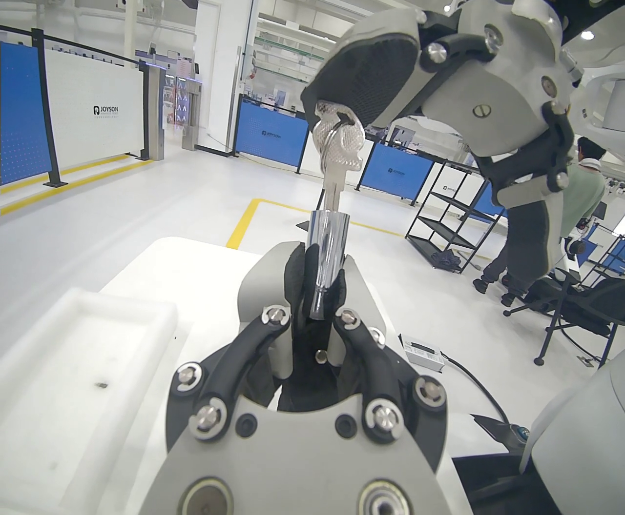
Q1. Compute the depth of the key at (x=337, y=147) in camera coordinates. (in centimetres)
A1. 10.8 centimetres.

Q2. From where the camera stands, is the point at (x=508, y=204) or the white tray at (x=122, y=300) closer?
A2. The point at (x=508, y=204).

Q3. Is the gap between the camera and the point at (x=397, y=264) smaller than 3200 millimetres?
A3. Yes.

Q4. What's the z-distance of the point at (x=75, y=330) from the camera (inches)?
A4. 12.4 inches.

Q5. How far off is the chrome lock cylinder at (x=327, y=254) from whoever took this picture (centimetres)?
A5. 10.8 centimetres.

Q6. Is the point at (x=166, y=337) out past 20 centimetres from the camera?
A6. Yes.

